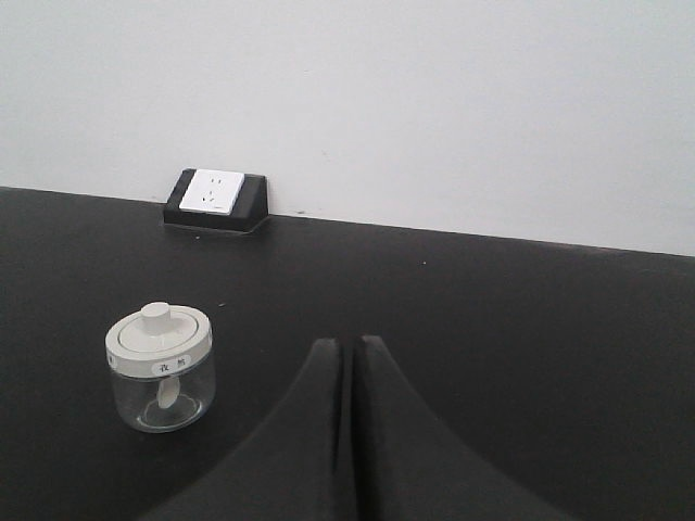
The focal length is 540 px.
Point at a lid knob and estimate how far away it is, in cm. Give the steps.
Pixel: (158, 312)
Endpoints: (154, 303), (159, 334)
Size in pixels = √((159 − 154)² + (334 − 303)²) = 31 px
Physical size ≈ 2.5 cm
Depth = focal length × physical size / size in pixels = 540 × 2.5 / 31 = 43.5 cm
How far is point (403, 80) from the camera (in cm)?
78.6
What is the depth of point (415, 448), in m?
0.08
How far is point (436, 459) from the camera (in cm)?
7.3
